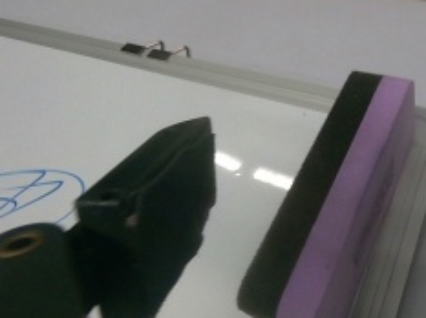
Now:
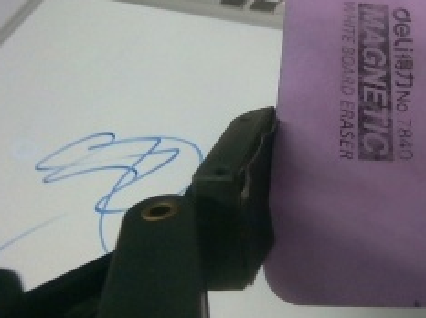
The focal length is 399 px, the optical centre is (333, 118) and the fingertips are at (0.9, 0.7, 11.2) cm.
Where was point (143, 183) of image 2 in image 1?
[21, 213]
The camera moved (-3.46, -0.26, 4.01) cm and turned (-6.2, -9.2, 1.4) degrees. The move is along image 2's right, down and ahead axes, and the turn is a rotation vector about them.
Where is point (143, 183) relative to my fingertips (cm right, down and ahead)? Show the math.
Same point in image 1: (21, 213)
Lens distortion: small, but the parallax is too slight for a reliable depth
Depth by eye ≈ 21.0 cm
Right of the camera = (x - centre x) * depth / focal length = (143 - 333) * 21.0 / 399 = -10.0 cm
Down from the camera = (y - centre y) * depth / focal length = (183 - 118) * 21.0 / 399 = 3.4 cm
From the fingertips = (right, down, depth) - fingertips = (-10.0, 3.4, 21.0) - (0.9, 0.7, 11.2) = (-10.9, 2.7, 9.8) cm
Would closing now pinch that exact spot? no
